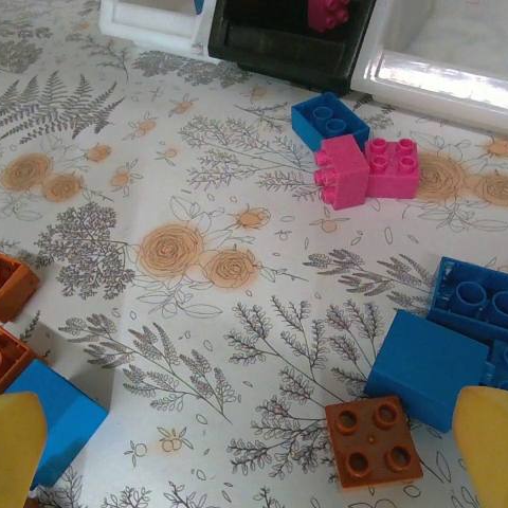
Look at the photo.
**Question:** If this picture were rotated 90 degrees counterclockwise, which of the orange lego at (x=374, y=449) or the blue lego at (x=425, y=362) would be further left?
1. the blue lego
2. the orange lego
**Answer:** 1. the blue lego

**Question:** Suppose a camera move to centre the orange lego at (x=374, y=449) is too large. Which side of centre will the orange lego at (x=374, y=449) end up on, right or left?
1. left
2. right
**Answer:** 1. left

